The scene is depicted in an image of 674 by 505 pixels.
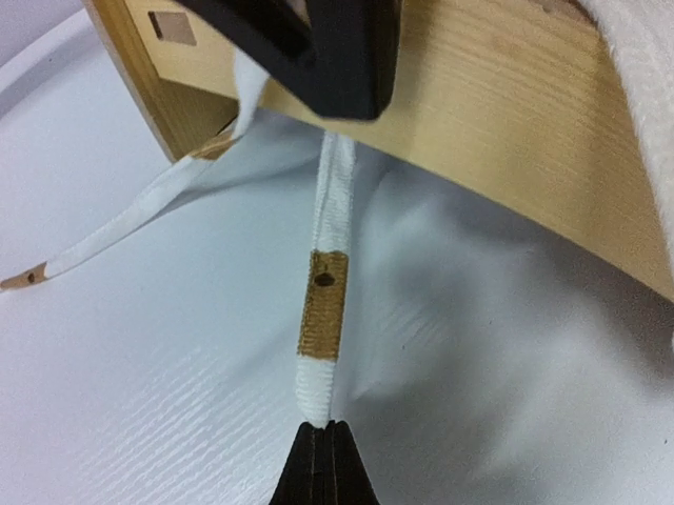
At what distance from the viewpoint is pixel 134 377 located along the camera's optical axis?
119 millimetres

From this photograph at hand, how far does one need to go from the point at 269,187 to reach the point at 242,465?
11.1cm

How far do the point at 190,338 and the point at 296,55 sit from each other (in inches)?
4.16

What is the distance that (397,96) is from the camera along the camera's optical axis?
0.248 ft

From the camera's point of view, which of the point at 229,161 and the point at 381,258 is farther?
the point at 229,161

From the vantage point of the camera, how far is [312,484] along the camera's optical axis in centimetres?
6.7

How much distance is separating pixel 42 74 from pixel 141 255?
0.295 m

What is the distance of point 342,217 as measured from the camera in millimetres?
110

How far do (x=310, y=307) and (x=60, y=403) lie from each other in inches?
4.67

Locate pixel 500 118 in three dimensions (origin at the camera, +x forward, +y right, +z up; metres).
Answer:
(0.068, 0.036, 0.029)

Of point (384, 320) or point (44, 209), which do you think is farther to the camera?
point (44, 209)

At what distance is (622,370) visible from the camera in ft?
0.345

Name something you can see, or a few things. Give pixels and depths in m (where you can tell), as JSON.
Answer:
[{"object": "bed", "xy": [506, 130], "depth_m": 0.069}, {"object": "string", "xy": [323, 305]}]

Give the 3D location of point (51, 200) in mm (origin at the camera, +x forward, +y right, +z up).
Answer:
(166, -161, 31)

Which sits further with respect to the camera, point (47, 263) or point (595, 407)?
point (47, 263)

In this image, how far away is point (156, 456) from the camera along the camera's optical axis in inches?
4.13

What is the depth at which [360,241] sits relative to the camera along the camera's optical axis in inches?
5.48

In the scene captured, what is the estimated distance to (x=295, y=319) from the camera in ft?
0.415
